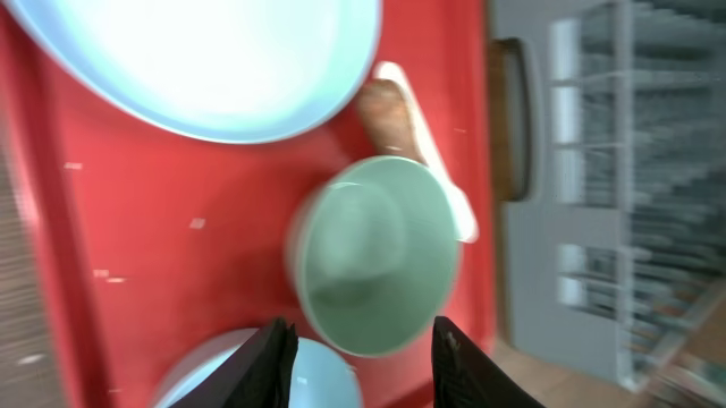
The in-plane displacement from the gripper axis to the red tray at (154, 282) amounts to 0.108 m left and 0.048 m down.
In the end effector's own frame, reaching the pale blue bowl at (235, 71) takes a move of 0.071 m left, 0.049 m up and 0.145 m forward.
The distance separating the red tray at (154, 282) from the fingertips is 0.143 m.
